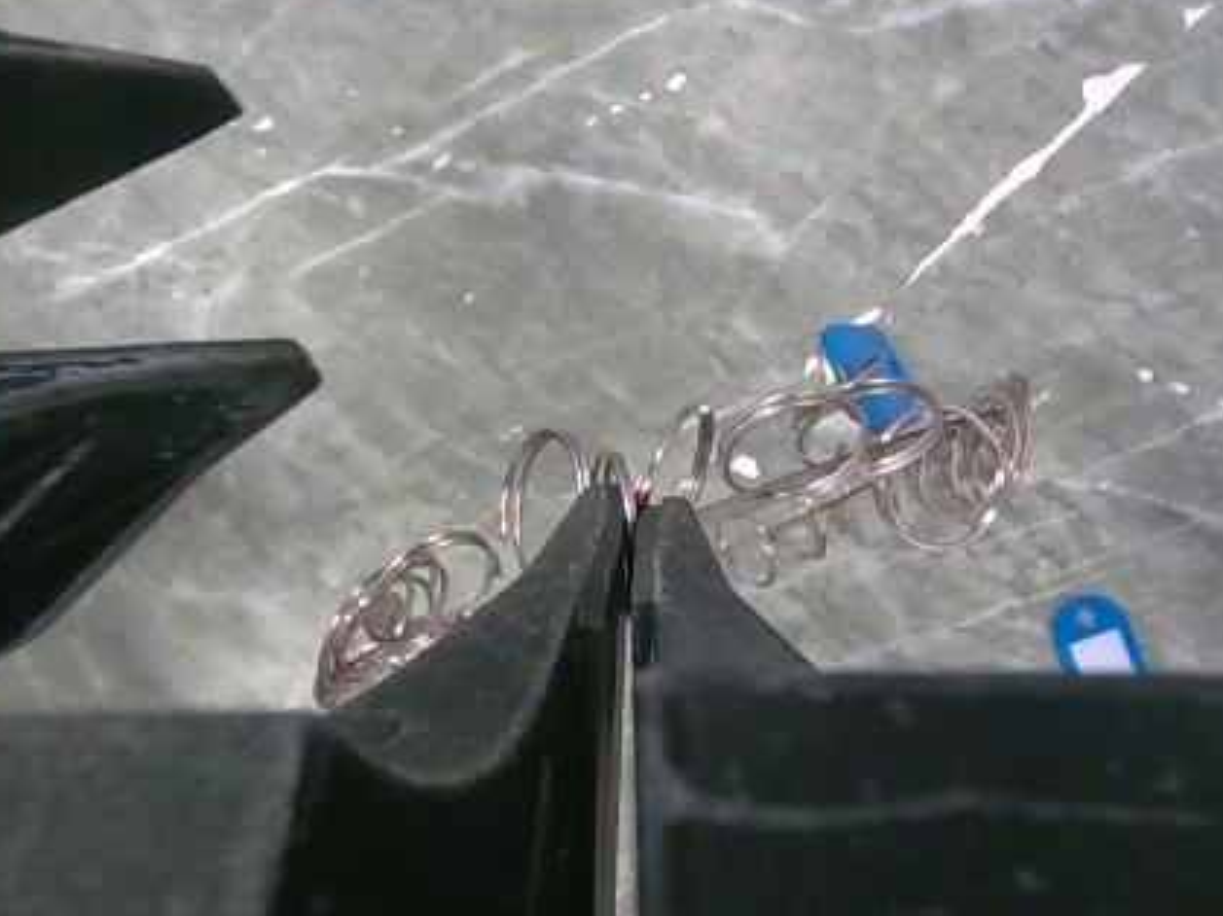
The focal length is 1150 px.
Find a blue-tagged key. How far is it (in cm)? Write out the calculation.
Location: (1093, 637)
Opposite edges: (1052, 633), (1133, 633)
Size in the image = 1133 - 1052 = 81 px
Actual size ≈ 2.3 cm
Distance = focal length · actual size / size in the image = 1150 · 2.3 / 81 = 32.7 cm
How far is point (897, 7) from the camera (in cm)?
37.4
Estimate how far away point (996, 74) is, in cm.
36.5
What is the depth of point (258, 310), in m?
0.384
